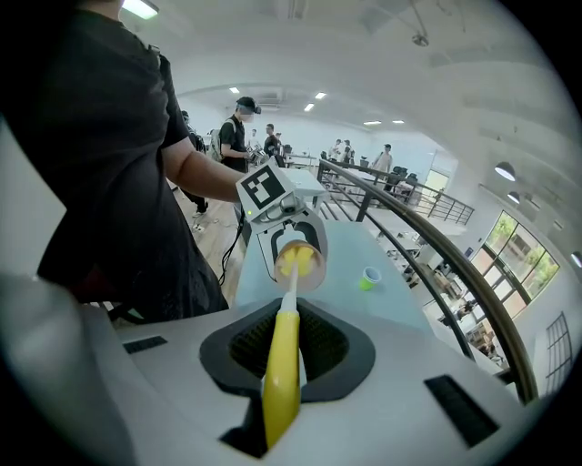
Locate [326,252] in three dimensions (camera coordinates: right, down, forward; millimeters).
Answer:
(66, 38, 240)

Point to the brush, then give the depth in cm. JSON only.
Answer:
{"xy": [283, 339], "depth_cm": 6.6}

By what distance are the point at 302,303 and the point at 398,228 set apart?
3.815 metres

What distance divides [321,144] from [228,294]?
580.3 cm

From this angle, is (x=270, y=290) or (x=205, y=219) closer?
(x=270, y=290)

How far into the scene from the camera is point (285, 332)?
0.070 m

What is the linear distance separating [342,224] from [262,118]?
5558mm

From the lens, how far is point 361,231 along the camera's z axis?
0.895 meters

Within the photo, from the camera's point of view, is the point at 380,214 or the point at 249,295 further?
the point at 380,214

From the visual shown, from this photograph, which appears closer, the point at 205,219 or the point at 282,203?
the point at 282,203

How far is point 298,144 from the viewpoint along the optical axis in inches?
189.19

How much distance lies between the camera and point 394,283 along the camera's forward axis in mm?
558

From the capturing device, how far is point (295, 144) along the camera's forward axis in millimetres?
4795

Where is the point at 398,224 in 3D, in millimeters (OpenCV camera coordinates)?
(2750, -181, 2903)

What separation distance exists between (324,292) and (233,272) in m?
1.282

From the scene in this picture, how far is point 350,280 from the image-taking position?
0.569 meters

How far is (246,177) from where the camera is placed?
197mm

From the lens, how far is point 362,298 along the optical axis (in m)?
0.496
